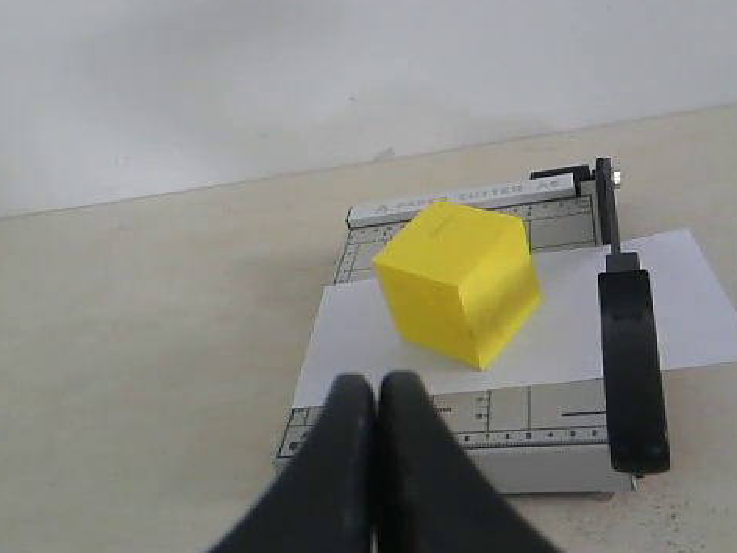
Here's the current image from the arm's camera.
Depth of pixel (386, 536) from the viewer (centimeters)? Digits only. 10.0
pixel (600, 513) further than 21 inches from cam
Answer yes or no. No
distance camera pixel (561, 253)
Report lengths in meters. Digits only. 0.467
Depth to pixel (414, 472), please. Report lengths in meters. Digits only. 0.088
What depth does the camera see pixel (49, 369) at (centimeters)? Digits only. 61.9
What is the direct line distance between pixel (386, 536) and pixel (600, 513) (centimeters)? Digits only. 30.5
